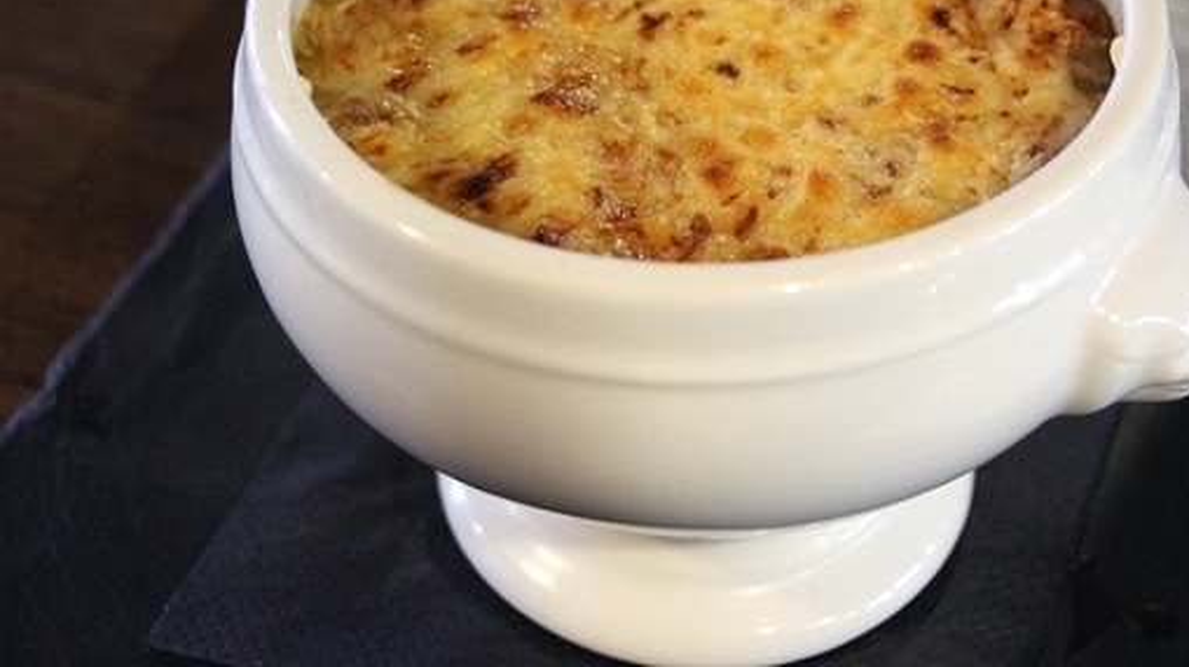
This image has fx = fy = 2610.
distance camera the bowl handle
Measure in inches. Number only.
14.0
